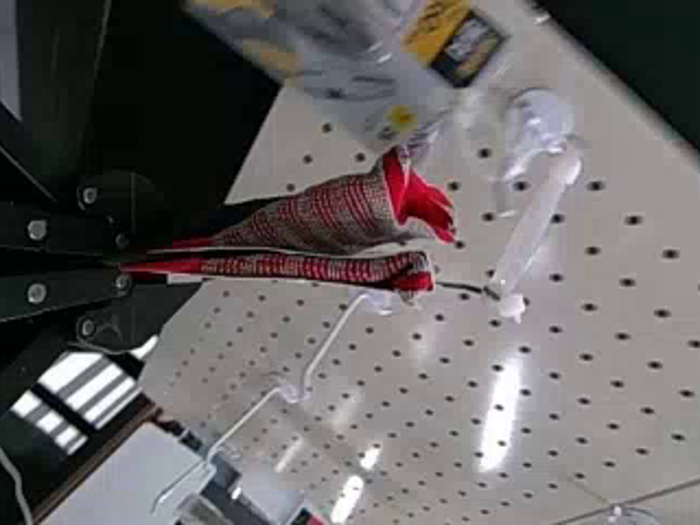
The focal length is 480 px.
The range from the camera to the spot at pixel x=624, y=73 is 0.252 meters.
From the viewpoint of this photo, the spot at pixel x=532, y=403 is 0.348 meters away.
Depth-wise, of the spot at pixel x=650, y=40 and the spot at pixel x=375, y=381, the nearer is the spot at pixel x=650, y=40.
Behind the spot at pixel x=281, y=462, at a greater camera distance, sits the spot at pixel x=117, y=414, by 0.771 meters.
